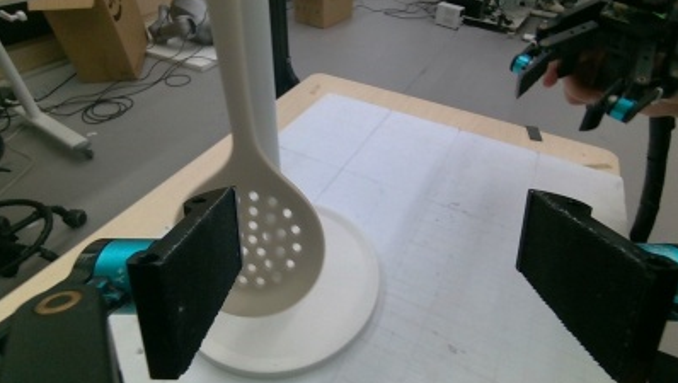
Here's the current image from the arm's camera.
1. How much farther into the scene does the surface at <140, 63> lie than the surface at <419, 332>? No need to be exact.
1.8 m
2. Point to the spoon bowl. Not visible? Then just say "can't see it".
<268, 242>
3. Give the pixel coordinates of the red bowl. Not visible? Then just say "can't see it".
can't see it
